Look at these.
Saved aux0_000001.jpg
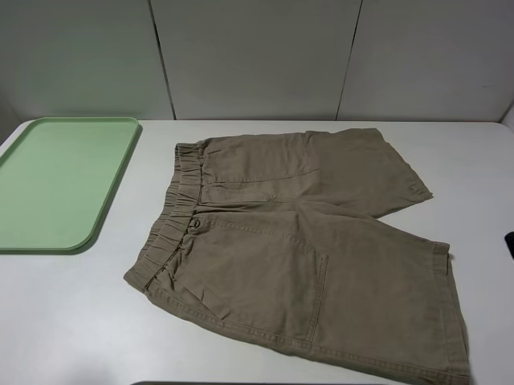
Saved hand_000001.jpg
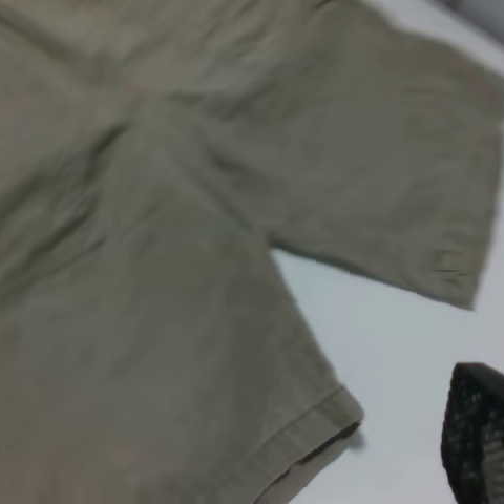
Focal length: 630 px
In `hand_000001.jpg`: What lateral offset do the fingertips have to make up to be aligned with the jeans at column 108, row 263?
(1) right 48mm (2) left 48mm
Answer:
2
